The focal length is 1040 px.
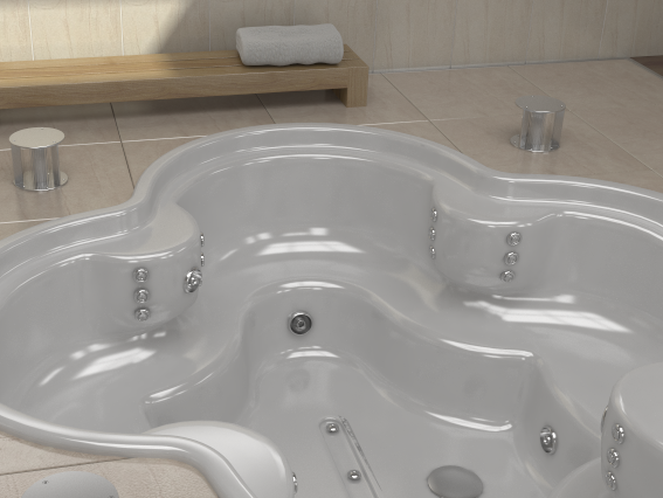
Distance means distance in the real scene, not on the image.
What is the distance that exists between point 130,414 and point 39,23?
4.92 ft

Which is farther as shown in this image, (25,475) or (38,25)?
(38,25)

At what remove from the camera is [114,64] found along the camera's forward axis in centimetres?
335

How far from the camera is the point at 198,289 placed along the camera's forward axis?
281 centimetres

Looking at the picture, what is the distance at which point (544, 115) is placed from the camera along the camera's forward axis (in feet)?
10.4

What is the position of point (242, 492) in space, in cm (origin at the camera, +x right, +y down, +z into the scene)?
(-15, 41, 174)

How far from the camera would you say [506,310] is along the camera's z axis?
305 cm

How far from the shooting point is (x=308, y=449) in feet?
9.46

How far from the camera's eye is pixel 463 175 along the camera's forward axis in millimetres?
3061

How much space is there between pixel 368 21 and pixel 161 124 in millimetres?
911

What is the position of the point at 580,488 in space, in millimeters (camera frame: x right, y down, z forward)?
(571, 550, 2433)

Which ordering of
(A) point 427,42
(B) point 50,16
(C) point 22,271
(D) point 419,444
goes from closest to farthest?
(C) point 22,271 → (D) point 419,444 → (B) point 50,16 → (A) point 427,42

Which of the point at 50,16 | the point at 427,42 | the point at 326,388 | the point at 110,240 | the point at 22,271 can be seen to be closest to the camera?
the point at 22,271

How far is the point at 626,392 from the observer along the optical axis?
7.15 feet

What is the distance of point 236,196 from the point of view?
10.5 ft

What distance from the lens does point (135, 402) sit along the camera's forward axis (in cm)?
263

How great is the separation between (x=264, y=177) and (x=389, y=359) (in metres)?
0.68

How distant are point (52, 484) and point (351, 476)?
1346 millimetres

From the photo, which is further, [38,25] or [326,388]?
[38,25]

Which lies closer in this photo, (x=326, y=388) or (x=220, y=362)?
(x=220, y=362)

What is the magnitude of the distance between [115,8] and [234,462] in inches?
79.8

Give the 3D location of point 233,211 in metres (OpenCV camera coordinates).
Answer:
(-0.31, -0.12, 3.22)

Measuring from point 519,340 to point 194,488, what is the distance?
144 cm
